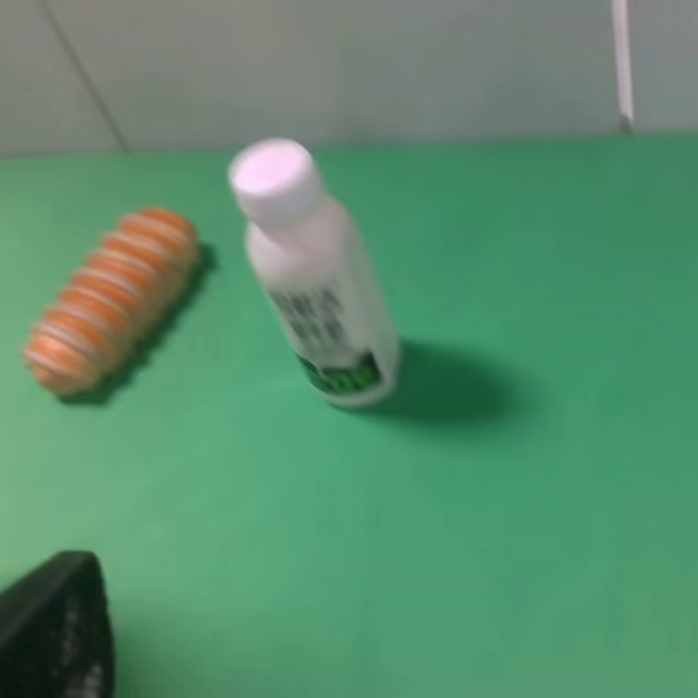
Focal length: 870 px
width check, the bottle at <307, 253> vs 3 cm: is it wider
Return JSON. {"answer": true}
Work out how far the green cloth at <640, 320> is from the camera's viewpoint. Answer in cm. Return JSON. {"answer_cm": 49.8}
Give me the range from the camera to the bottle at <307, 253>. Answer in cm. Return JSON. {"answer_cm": 40.9}
